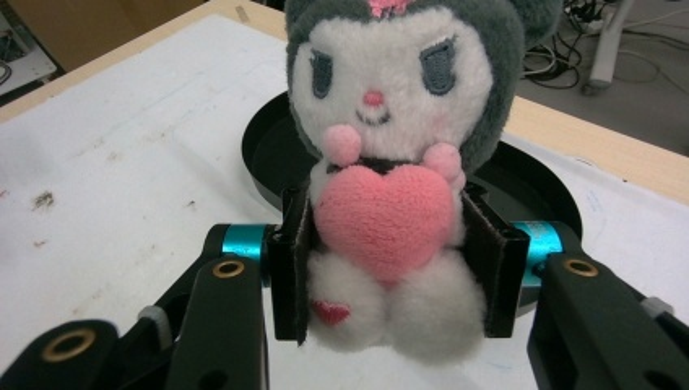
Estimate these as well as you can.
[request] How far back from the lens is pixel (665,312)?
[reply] roughly 63 millimetres
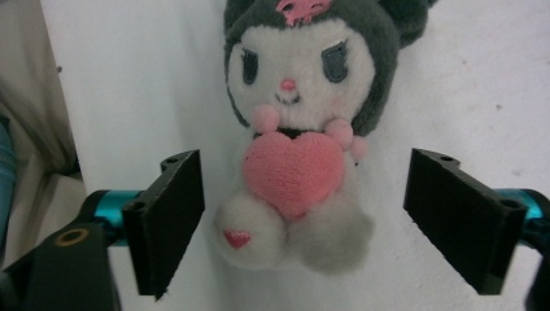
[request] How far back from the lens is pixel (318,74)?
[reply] roughly 86 millimetres
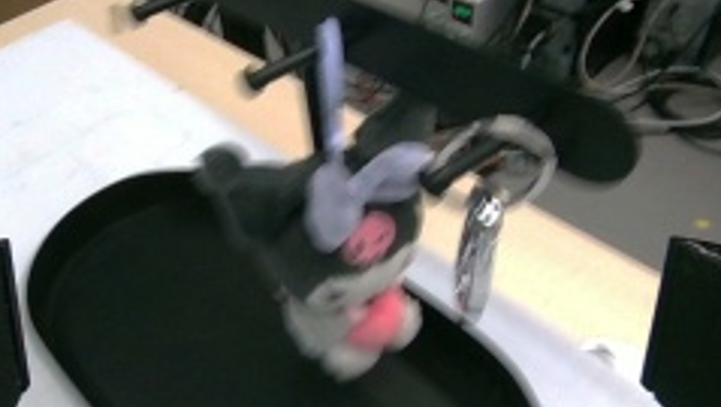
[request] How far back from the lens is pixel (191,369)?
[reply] roughly 327 millimetres
